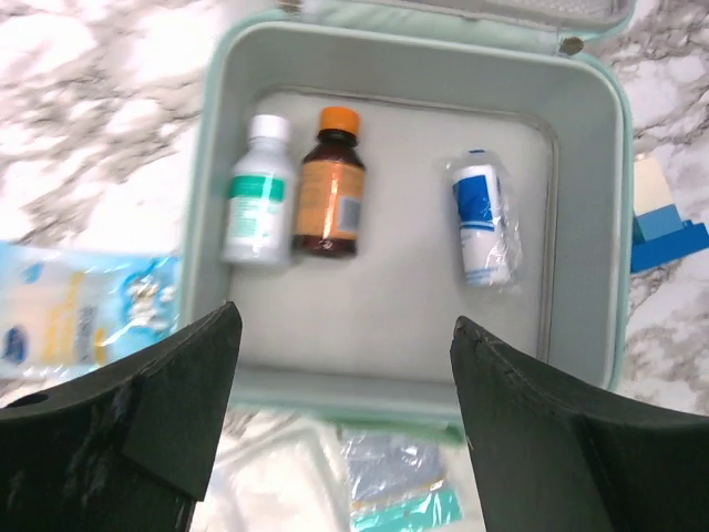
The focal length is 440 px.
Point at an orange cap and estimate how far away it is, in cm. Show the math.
Location: (343, 119)
Edge pixels: (320, 116), (358, 123)
Size in pixels = sqrt((358 - 320)^2 + (123 - 116)^2) = 39 px
Actual size: about 2.6 cm
Depth = focal length * actual size / size in pixels = 440 * 2.6 / 39 = 29.3 cm
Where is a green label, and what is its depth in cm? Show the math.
Location: (259, 187)
Edge pixels: (231, 185), (283, 190)
Size in pixels = sqrt((283 - 231)^2 + (190 - 185)^2) = 52 px
Actual size: about 3.3 cm
Depth = focal length * actual size / size in pixels = 440 * 3.3 / 52 = 27.9 cm
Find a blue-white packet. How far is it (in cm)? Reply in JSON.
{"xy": [80, 310], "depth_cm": 29.7}
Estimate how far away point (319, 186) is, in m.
0.280
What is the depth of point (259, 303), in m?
0.313
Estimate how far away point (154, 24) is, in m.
0.330
